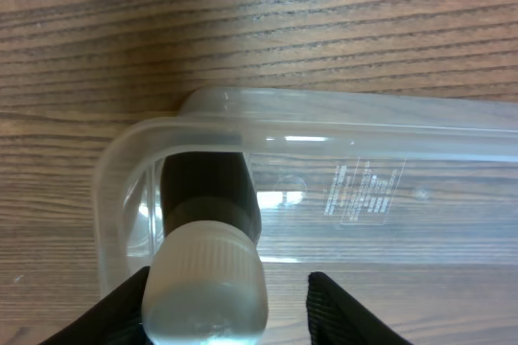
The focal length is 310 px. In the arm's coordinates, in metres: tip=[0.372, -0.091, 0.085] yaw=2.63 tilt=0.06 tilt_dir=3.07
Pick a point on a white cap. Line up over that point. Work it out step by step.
White cap: pixel (204, 303)
Where the gripper would land: (224, 164)
Error right in the picture ≈ -0.007 m
Error up in the picture ≈ 0.016 m, ignoring height (the point only appears below the landing spot because of the viewpoint)
Picture right, in the arm's axes = (cos(yaw), sin(yaw)) = (cos(2.63), sin(2.63)) = (-0.872, 0.490)
Picture up, in the arm's axes = (-sin(yaw), cos(yaw)) = (-0.490, -0.872)
Move = error right × picture right + error up × picture up = -0.007 × (-0.872, 0.490) + 0.016 × (-0.490, -0.872) = (-0.002, -0.017) m
New position = tip + move = (0.372, -0.091) + (-0.002, -0.017) = (0.370, -0.108) m
Length of the move = √((-0.002)² + (-0.017)²) = 0.017 m
Lined up before moving (within 0.02 m)? 0.017 < 0.02, so yes
